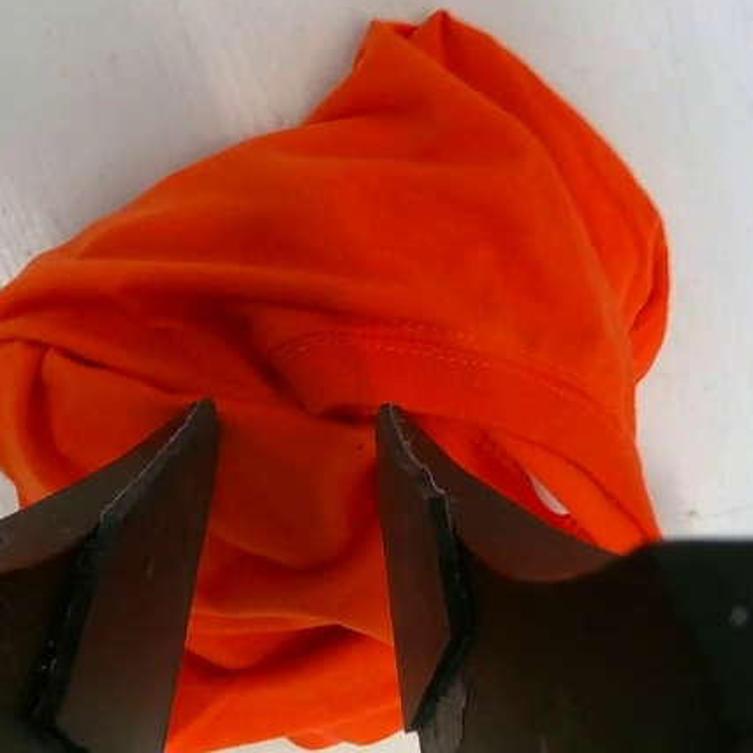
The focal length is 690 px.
### The fabric located at 438,250 left of the gripper?
No.

### How far in the gripper's pointing direction does the fabric located at 438,250 lie beyond the fingertips? Tell me briefly.
4.5 cm.

